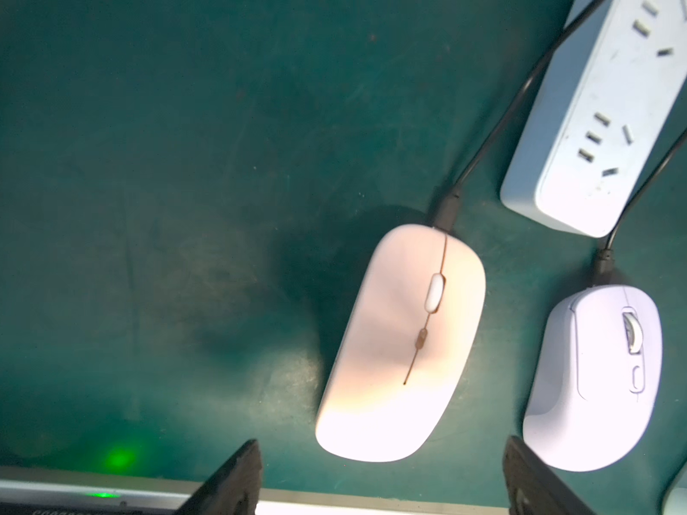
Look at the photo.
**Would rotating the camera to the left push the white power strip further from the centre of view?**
yes

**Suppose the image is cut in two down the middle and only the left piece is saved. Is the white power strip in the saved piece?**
no

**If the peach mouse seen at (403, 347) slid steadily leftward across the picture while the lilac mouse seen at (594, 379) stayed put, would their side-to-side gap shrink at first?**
no

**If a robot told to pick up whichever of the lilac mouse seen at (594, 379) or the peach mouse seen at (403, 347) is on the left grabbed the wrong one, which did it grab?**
the lilac mouse

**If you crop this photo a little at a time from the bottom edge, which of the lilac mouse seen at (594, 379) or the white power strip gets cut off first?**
the lilac mouse

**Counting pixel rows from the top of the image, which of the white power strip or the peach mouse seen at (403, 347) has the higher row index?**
the peach mouse

